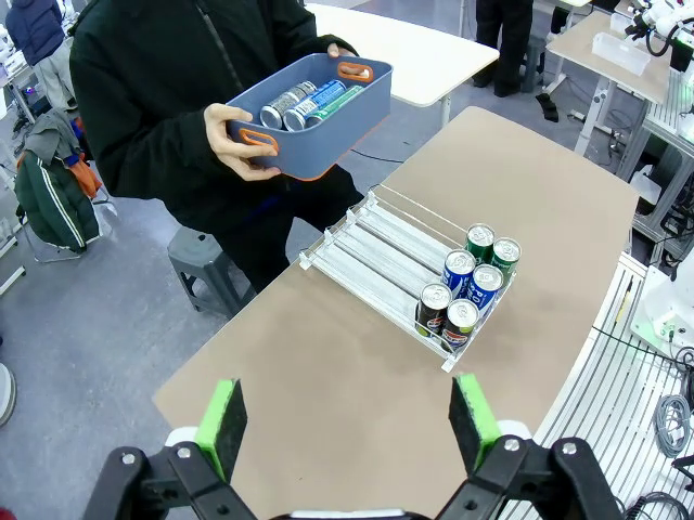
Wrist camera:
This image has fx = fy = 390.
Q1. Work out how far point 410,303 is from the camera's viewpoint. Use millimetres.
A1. Somewhere near 747 mm.

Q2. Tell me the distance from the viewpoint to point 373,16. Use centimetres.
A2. 161.6 cm, roughly.

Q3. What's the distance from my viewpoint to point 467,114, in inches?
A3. 43.0 in from the camera.

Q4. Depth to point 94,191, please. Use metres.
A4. Somewhere near 1.945 m.

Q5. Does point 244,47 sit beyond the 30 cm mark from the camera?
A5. yes

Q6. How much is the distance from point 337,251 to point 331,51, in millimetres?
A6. Estimated: 415 mm.

